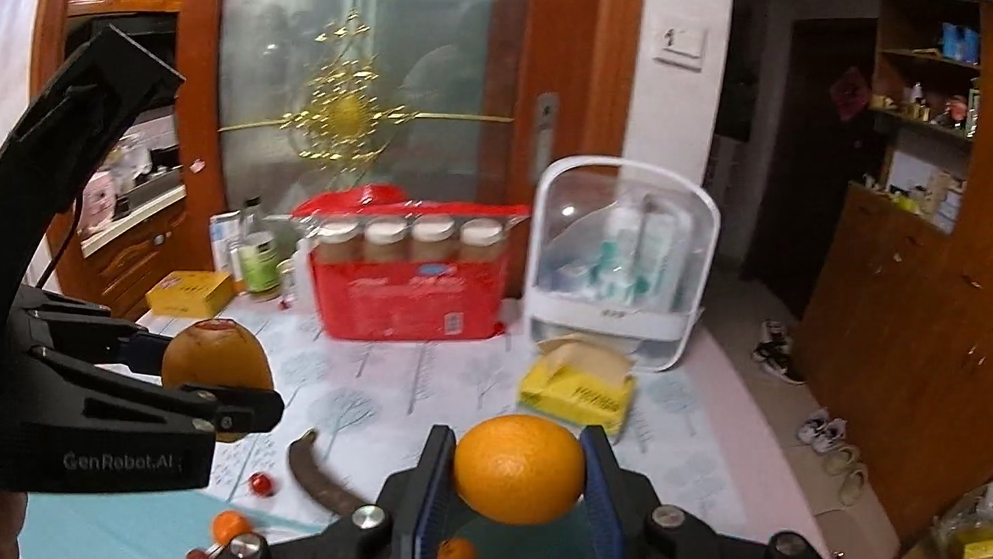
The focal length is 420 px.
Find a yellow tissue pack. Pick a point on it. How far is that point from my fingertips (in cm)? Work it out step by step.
Where the fingertips would meet: pixel (520, 442), depth ≈ 12.9 cm
Yellow tissue pack: pixel (581, 382), depth ≈ 49.6 cm
Forward = object depth - fingertip depth = 49.6 - 12.9 = 36.7 cm
Right of the fingertips ≈ 7.7 cm
Down from the fingertips ≈ 3.0 cm
Distance = √(forward² + right² + down²) = √(36.7² + 7.7² + 3.0²) = 37.6 cm
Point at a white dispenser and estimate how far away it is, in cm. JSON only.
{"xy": [623, 236], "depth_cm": 59.9}
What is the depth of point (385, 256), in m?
0.542
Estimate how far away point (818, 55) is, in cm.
182.1
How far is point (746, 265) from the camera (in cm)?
295.9
